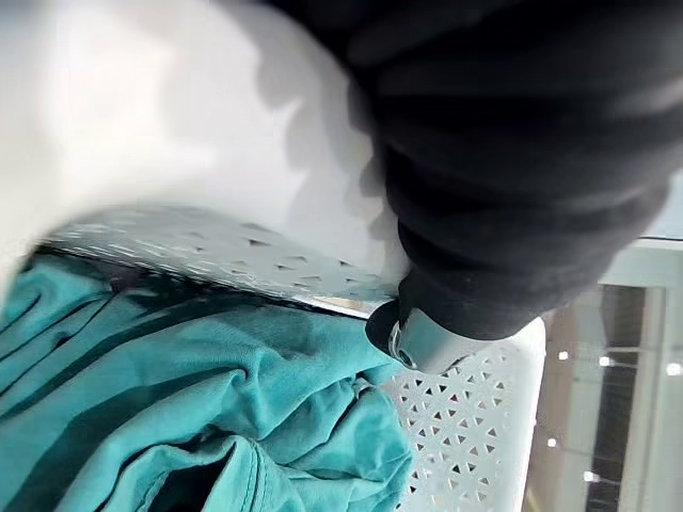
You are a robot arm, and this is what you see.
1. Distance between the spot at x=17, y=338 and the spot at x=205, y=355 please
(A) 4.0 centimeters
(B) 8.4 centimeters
(B) 8.4 centimeters
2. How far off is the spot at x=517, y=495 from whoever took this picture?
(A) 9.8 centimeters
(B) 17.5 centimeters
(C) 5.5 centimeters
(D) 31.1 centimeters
(B) 17.5 centimeters
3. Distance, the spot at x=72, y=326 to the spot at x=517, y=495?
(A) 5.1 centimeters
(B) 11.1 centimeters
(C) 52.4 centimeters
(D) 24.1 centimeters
(D) 24.1 centimeters
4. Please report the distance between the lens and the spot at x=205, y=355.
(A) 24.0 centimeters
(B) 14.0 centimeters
(B) 14.0 centimeters
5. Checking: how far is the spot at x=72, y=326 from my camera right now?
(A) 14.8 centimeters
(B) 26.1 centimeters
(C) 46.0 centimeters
(A) 14.8 centimeters
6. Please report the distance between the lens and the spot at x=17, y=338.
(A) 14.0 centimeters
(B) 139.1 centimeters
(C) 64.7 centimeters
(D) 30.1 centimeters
(A) 14.0 centimeters
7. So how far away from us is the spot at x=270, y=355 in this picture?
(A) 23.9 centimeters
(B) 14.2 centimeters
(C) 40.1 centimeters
(B) 14.2 centimeters
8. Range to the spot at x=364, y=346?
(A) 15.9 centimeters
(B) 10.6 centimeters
(A) 15.9 centimeters
